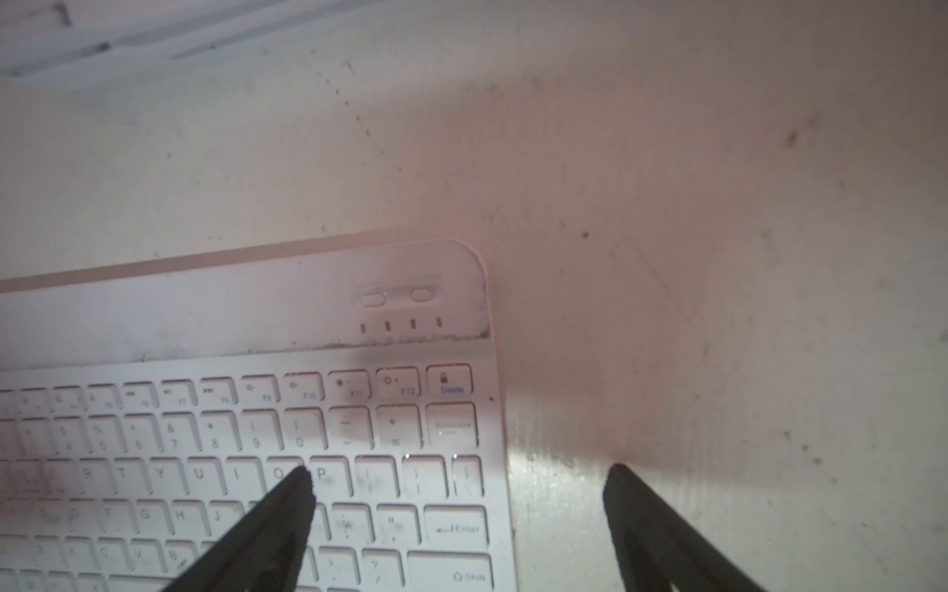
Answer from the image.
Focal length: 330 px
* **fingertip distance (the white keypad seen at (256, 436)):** 8.2 cm
